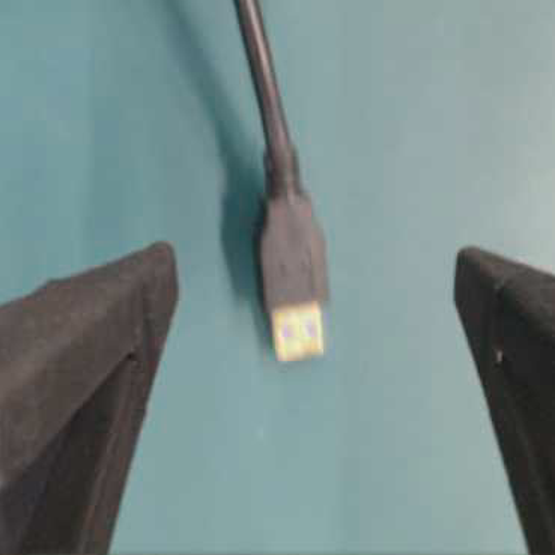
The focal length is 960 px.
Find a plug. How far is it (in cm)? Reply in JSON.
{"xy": [292, 239], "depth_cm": 22.8}
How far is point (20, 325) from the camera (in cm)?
11.7
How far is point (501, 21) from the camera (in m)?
0.24
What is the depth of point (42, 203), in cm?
22.5
